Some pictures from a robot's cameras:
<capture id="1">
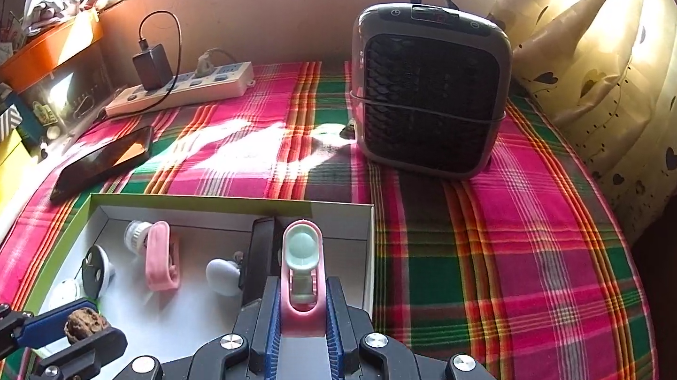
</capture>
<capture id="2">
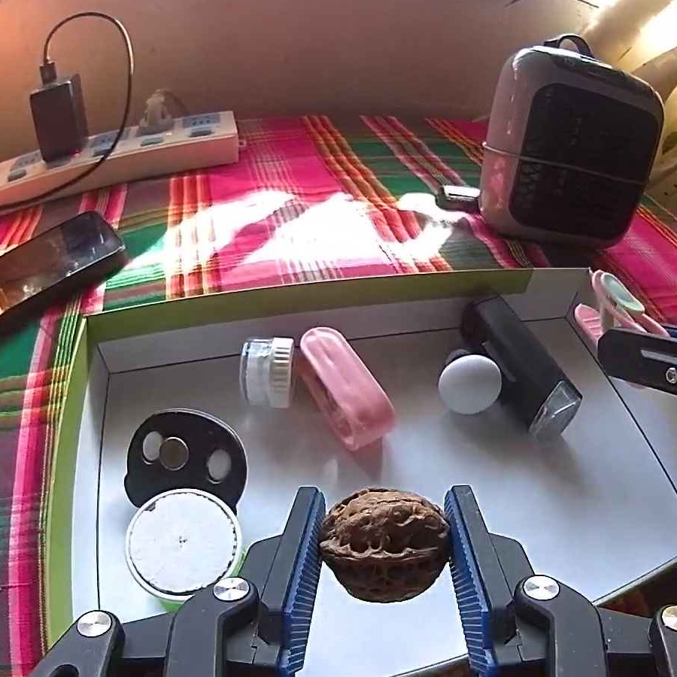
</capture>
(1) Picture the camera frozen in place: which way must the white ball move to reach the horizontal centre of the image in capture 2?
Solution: Left
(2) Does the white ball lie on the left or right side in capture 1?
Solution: Left
